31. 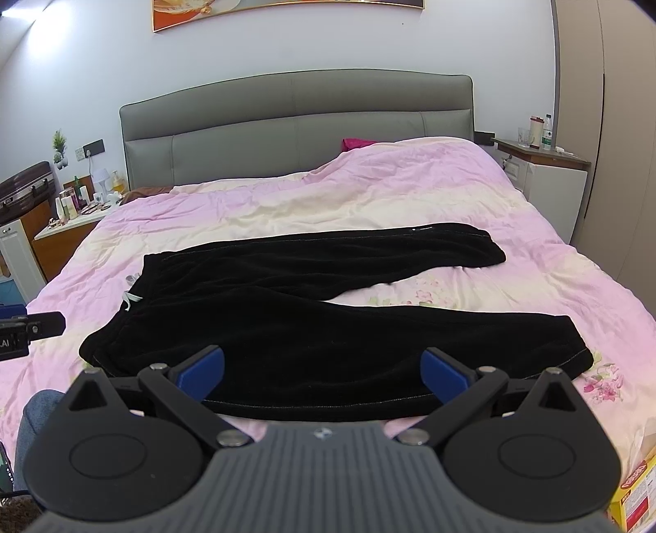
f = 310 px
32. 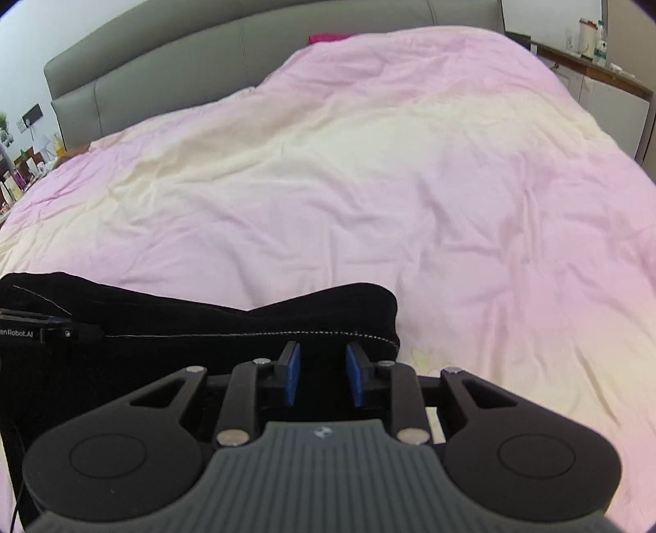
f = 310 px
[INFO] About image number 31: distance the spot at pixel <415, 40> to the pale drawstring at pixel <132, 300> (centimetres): 174.1
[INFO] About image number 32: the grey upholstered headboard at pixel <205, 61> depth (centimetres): 78.3
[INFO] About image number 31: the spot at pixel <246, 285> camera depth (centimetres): 65.4
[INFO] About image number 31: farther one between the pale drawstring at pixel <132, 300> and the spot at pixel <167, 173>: spot at pixel <167, 173>
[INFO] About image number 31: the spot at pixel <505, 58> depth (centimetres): 125.2
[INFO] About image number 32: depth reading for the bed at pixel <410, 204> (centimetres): 33.3
